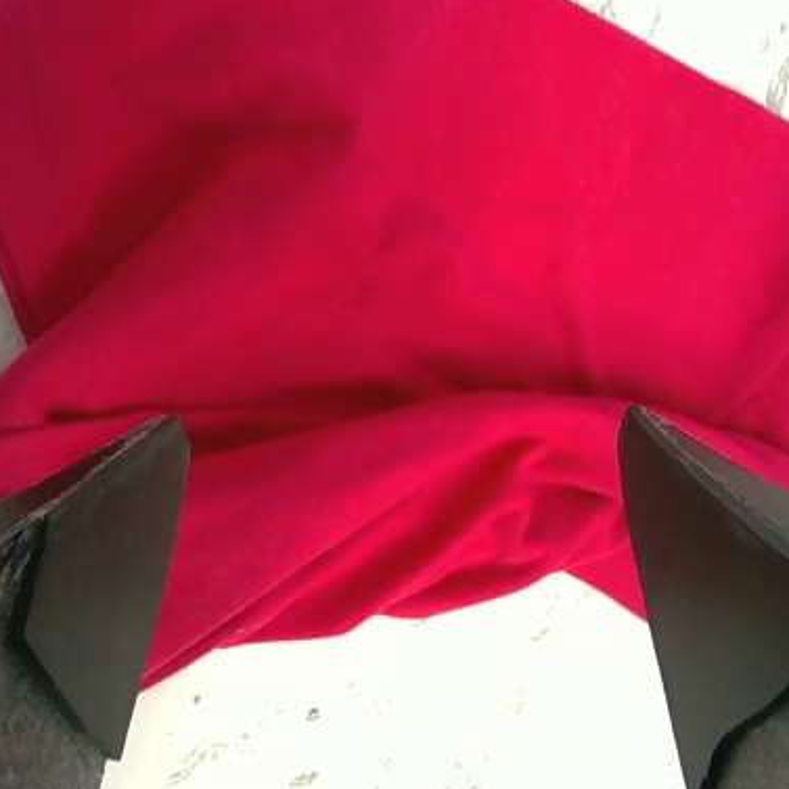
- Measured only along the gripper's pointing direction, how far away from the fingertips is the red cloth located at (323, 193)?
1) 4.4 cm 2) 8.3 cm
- 2
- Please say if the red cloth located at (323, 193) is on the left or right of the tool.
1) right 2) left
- 2
